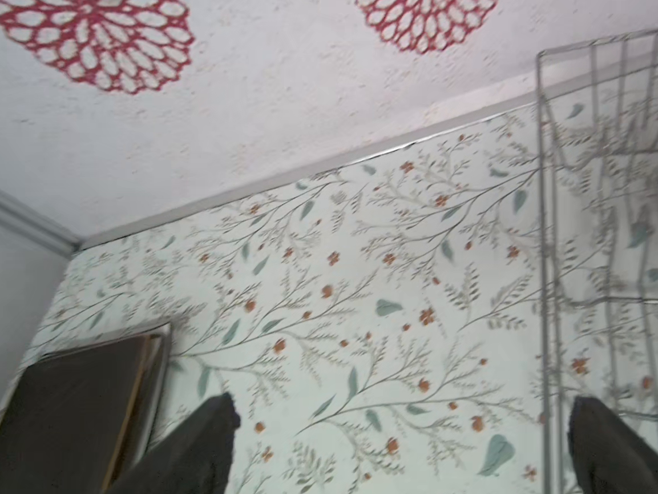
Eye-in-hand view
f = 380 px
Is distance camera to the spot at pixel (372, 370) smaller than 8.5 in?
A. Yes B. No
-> B.
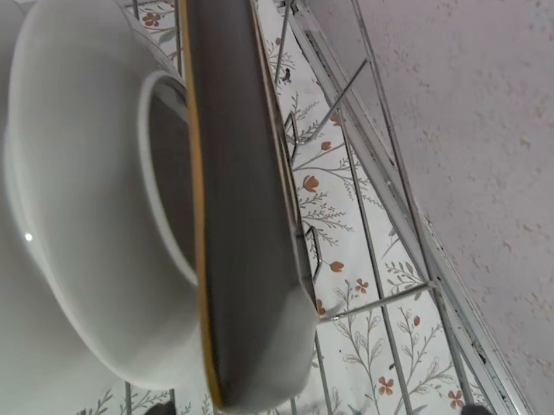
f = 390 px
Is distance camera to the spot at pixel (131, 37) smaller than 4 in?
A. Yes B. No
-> B.
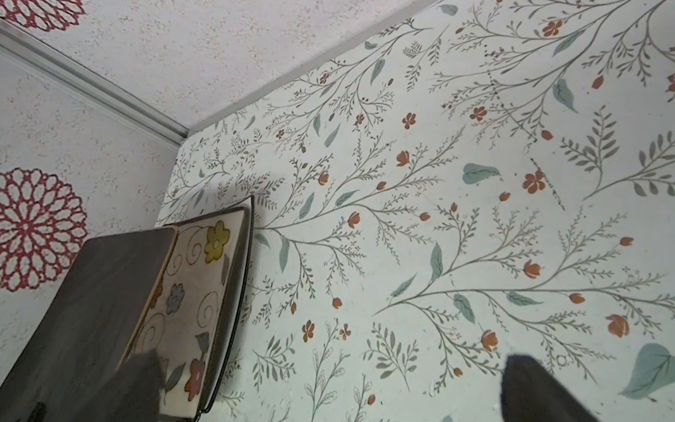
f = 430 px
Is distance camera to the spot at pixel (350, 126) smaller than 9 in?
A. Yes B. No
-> B.
